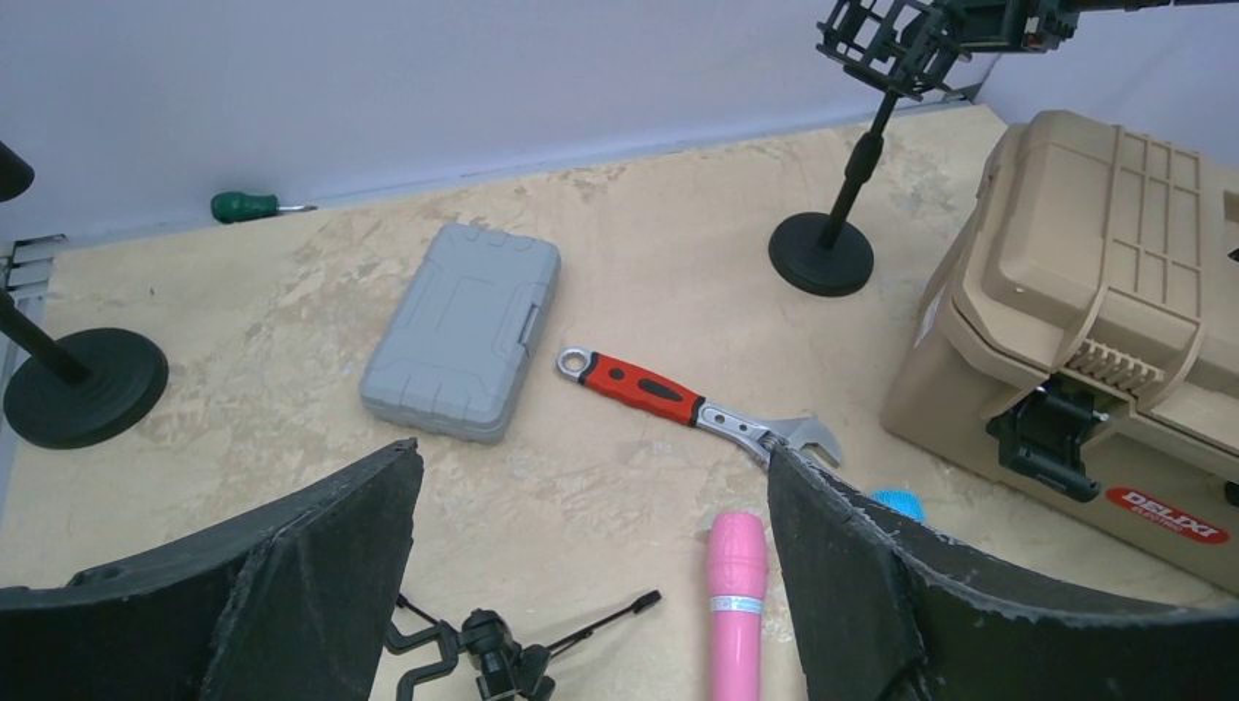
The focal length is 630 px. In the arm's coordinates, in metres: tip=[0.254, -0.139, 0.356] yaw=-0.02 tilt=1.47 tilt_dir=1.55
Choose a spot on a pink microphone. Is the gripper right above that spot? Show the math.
Pink microphone: pixel (737, 570)
Where the gripper would land: (581, 687)
Gap right in the picture ~ 0.105 m
Gap up in the picture ~ 0.068 m
Picture right, in the arm's axes = (cos(yaw), sin(yaw)) = (cos(-0.02), sin(-0.02)) = (1.000, -0.020)
Picture up, in the arm's axes = (-sin(yaw), cos(yaw)) = (0.020, 1.000)
Move = gap right * picture right + gap up * picture up = 0.105 * (1.000, -0.020) + 0.068 * (0.020, 1.000) = (0.106, 0.066) m
Target = tip + move = (0.254, -0.139) + (0.106, 0.066) = (0.360, -0.073) m
Distance to move = sqrt(0.106**2 + 0.066**2) = 0.125 m
Lined up (within 0.02 m)? 0.125 >= 0.02, so no
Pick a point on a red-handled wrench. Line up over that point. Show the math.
Red-handled wrench: pixel (621, 380)
Where the gripper would land: (581, 687)
Gap right in the picture ~ 0.024 m
Gap up in the picture ~ 0.235 m
Picture right, in the arm's axes = (cos(yaw), sin(yaw)) = (cos(-0.02), sin(-0.02)) = (1.000, -0.020)
Picture up, in the arm's axes = (-sin(yaw), cos(yaw)) = (0.020, 1.000)
Move = gap right * picture right + gap up * picture up = 0.024 * (1.000, -0.020) + 0.235 * (0.020, 1.000) = (0.029, 0.235) m
Target = tip + move = (0.254, -0.139) + (0.029, 0.235) = (0.283, 0.096) m
Distance to move = sqrt(0.029**2 + 0.235**2) = 0.237 m
Lined up already (within 0.02 m)? 0.237 >= 0.02, so no
